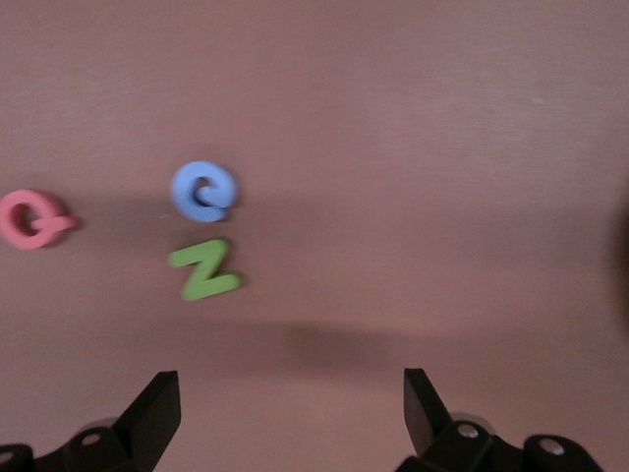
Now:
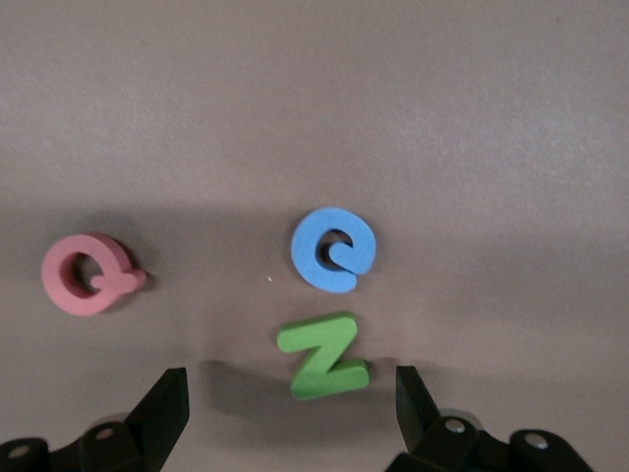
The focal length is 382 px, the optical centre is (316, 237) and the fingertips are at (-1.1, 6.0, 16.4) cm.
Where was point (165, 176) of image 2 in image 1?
[79, 145]
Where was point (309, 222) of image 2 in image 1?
[182, 173]
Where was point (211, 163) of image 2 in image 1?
[111, 134]
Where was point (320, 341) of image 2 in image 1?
[200, 258]
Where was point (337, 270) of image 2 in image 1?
[207, 206]
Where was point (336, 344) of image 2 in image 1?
[212, 259]
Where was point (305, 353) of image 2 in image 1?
[191, 267]
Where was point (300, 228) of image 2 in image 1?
[176, 177]
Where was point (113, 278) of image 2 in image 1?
[50, 221]
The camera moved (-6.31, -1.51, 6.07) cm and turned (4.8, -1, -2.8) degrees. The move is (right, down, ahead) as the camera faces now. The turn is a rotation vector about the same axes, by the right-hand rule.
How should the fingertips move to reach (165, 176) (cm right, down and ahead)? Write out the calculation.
In image 1: (79, 145)
Lens distortion: small
Corrected for the turn = (79, 145) rotated by (-4.8, 1, 2.8) degrees = (96, 168)
Disparity in x = 96 - 165 = -69 px
Pixels from centre = 96 - 316 = -220 px
Depth = (focal length * move right - pixels from centre * move ahead) / disparity = (382 * (-6.31) - (-220) * 6.07) / (-69) = (-2410.42 - (-1335.4)) / (-69) = -1075.02 / (-69) = 15.6 cm
Right of the camera = (x - centre x) * depth / focal length = (165 - 316) * 15.6 / 382 = -6.2 cm
Down from the camera = (y - centre y) * depth / focal length = (176 - 237) * 15.6 / 382 = -2.5 cm
Offset = (right, down, depth) - fingertips = (-6.2, -2.5, 15.6) - (-1.1, 6.0, 16.4) = (-5.1, -8.5, -0.8) cm
Between the fingers? no
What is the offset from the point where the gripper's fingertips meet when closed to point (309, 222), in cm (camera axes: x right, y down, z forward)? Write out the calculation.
In image 1: (182, 173)
Lens distortion: small
Corrected for the turn = (182, 173) rotated by (-4.8, 1, 2.8) degrees = (193, 200)
Disparity in x = 193 - 309 = -116 px
Pixels from centre = 193 - 316 = -123 px
Depth = (focal length * move right - pixels from centre * move ahead) / disparity = (382 * (-6.31) - (-123) * 6.07) / (-116) = (-2410.42 - (-746.61)) / (-116) = -1663.81 / (-116) = 14.3 cm
Right of the camera = (x - centre x) * depth / focal length = (309 - 316) * 14.3 / 382 = -0.3 cm
Down from the camera = (y - centre y) * depth / focal length = (222 - 237) * 14.3 / 382 = -0.6 cm
Offset = (right, down, depth) - fingertips = (-0.3, -0.6, 14.3) - (-1.1, 6.0, 16.4) = (0.8, -6.6, -2.1) cm
Between the fingers? no
